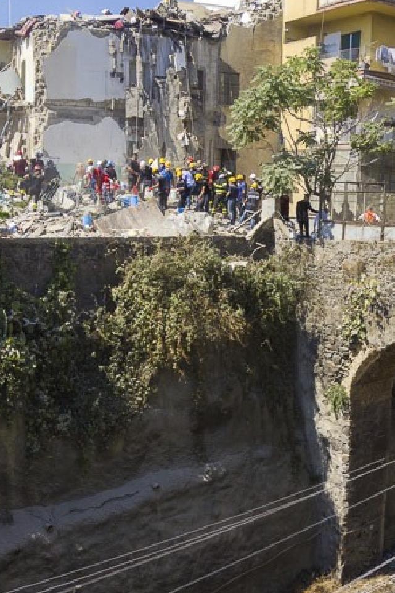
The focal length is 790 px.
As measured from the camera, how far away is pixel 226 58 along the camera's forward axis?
25842mm

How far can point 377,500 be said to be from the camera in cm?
1726

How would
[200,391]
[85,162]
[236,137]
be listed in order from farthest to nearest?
1. [85,162]
2. [236,137]
3. [200,391]

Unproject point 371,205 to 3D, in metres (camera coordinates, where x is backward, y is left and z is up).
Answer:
(-15.59, -3.42, 1.78)

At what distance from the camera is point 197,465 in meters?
14.5

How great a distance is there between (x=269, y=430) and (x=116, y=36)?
533 inches

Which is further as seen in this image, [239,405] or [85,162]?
[85,162]

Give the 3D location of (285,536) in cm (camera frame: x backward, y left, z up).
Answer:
(-1601, -180, -492)

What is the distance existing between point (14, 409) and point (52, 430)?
84 cm

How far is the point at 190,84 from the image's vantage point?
25.0 m

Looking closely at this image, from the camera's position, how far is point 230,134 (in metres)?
18.1

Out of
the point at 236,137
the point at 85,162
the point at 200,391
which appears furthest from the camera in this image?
the point at 85,162

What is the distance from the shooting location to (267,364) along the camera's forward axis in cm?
1606

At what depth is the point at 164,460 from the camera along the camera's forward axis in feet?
46.3

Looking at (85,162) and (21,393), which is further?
(85,162)

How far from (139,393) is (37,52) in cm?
1354

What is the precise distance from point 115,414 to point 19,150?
13.2 m

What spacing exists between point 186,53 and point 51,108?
188 inches

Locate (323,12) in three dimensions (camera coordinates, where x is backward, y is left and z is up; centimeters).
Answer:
(-2425, -383, 861)

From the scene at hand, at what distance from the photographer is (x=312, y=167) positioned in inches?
659

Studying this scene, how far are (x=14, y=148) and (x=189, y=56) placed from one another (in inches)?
242

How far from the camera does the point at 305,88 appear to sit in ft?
55.0
